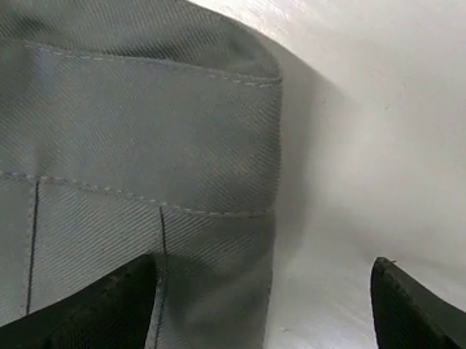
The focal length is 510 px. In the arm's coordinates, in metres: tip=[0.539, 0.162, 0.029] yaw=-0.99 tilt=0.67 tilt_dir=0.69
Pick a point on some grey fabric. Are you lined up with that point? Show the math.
Grey fabric: pixel (64, 121)
Where the gripper would land, going straight down: (262, 264)
Error right in the picture ≈ -0.057 m
Error up in the picture ≈ 0.042 m
Picture right, in the arm's axes = (cos(yaw), sin(yaw)) = (cos(-0.99), sin(-0.99)) = (0.549, -0.836)
Picture up, in the arm's axes = (-sin(yaw), cos(yaw)) = (0.836, 0.549)
Move = error right * picture right + error up * picture up = -0.057 * (0.549, -0.836) + 0.042 * (0.836, 0.549) = (0.004, 0.071) m
New position = tip + move = (0.539, 0.162) + (0.004, 0.071) = (0.543, 0.233) m
Length of the move = sqrt(0.004^2 + 0.071^2) = 0.071 m
Lined up (within 0.02 m)? 0.071 >= 0.02, so no
